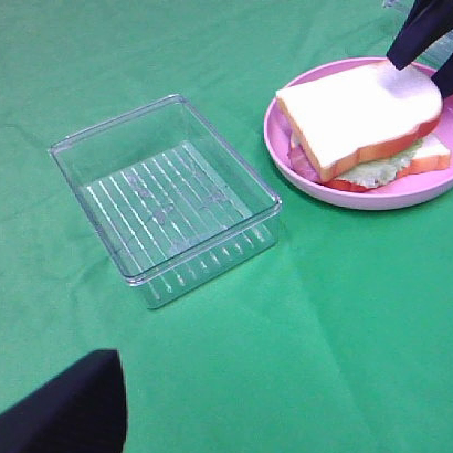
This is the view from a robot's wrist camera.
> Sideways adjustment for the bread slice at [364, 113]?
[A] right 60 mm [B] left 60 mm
A
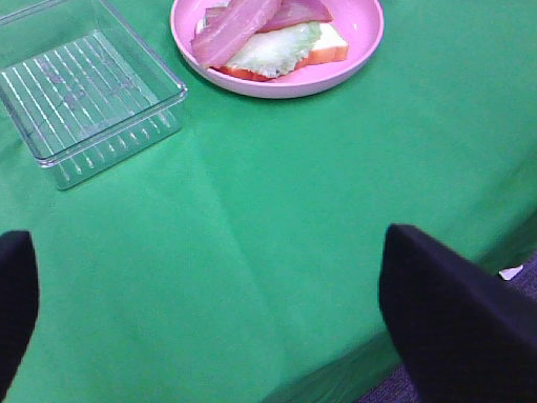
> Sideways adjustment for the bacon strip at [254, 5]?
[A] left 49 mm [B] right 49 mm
B
